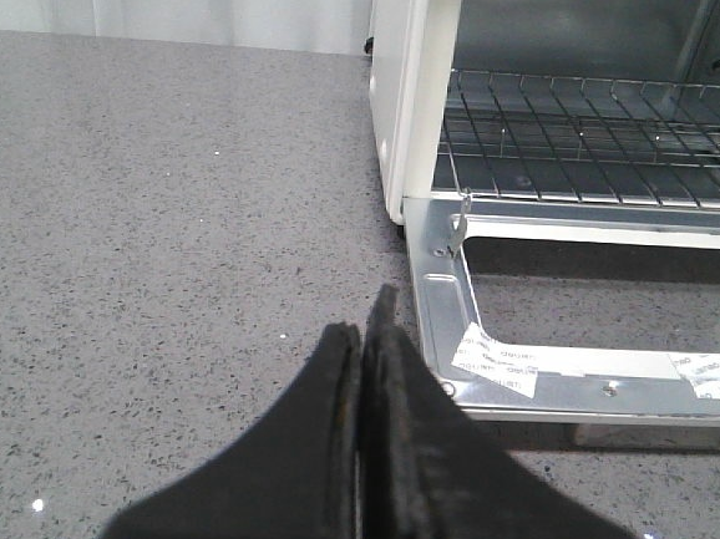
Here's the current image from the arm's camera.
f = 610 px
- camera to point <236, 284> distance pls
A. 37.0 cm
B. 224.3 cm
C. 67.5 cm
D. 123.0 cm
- A
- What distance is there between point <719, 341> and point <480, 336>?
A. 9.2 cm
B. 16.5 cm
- B
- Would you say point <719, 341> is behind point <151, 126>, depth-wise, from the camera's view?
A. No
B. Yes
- A
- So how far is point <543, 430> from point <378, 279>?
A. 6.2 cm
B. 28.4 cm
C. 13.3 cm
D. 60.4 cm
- C
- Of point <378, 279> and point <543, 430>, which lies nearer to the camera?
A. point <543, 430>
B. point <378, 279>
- A
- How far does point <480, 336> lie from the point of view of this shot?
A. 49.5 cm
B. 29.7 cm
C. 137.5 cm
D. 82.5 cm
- B
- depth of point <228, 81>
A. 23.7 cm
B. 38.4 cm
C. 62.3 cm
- C
